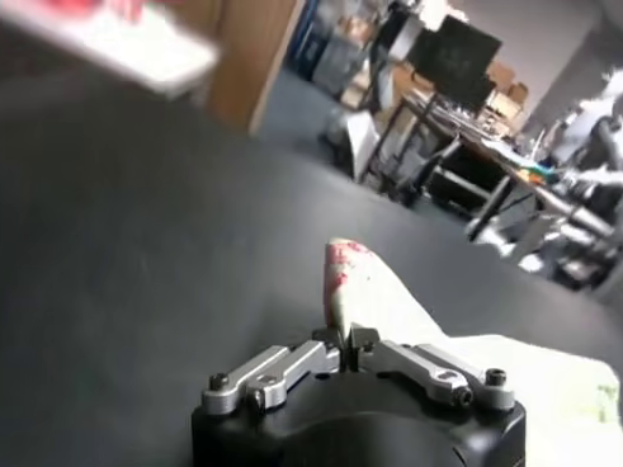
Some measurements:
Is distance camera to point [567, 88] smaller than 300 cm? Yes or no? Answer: No.
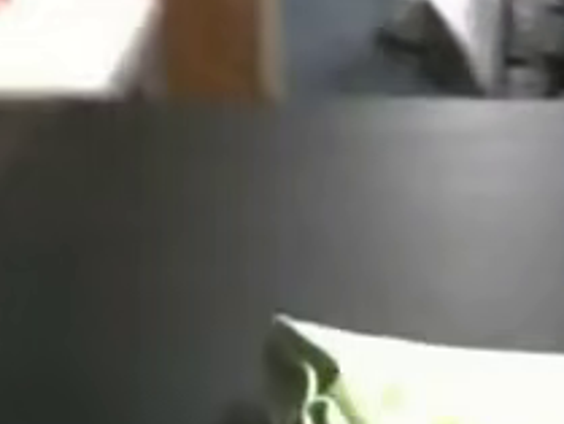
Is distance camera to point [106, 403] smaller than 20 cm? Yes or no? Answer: No.
